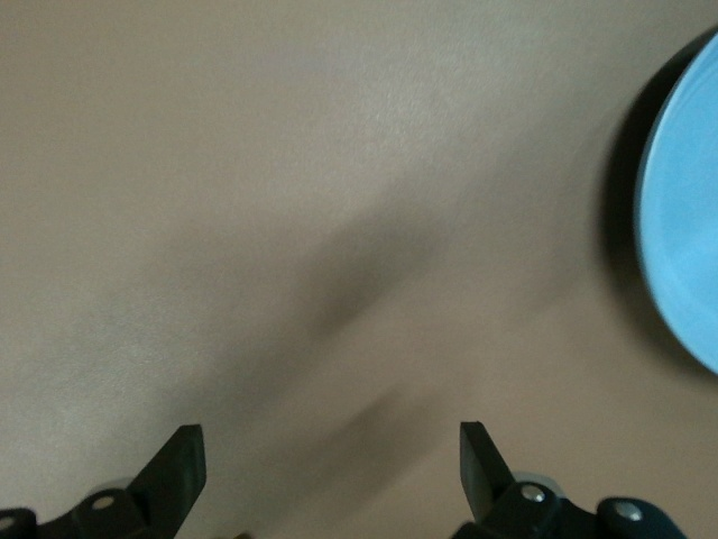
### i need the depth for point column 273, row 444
22.6 centimetres

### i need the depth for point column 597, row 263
22.0 centimetres

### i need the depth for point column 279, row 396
22.2 centimetres

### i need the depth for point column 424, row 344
22.2 centimetres

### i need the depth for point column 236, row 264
21.1 centimetres

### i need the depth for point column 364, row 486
23.3 centimetres

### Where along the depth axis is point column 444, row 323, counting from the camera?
22.1 centimetres

